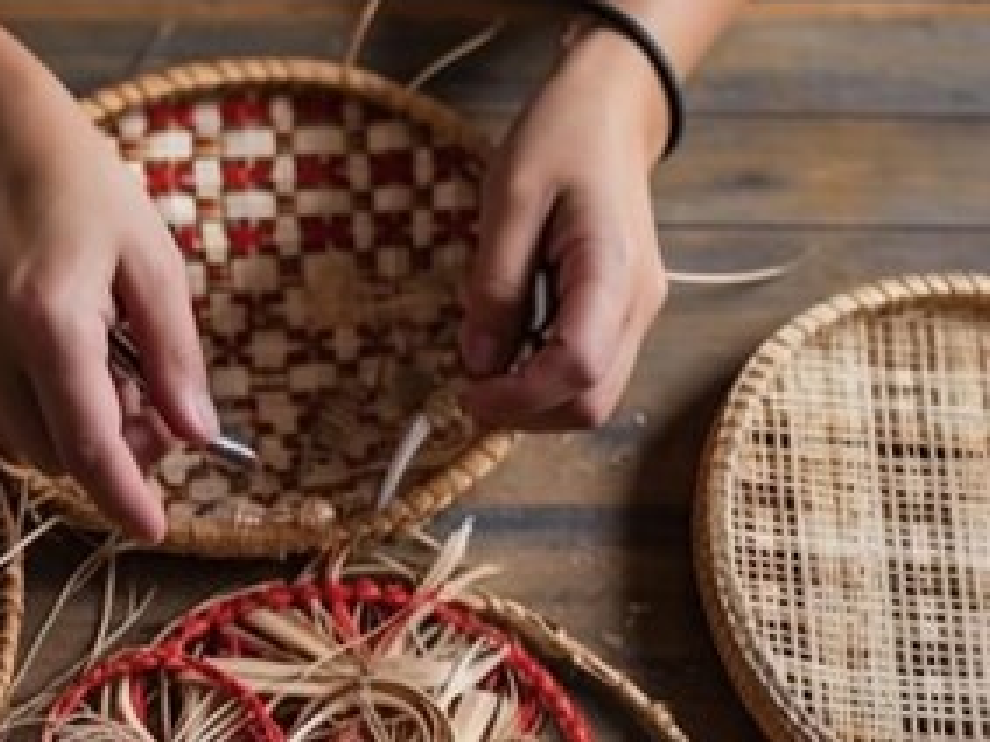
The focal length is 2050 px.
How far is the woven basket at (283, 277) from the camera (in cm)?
106.8
